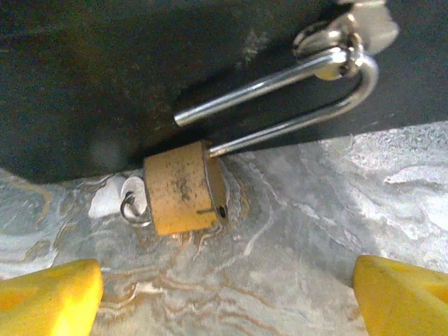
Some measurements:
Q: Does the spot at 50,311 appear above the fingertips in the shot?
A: no
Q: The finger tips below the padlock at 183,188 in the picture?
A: yes
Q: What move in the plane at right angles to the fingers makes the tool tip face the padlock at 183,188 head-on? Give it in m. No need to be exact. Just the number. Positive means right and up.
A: -0.01, +0.03
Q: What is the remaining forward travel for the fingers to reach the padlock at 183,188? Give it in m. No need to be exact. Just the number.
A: 0.01
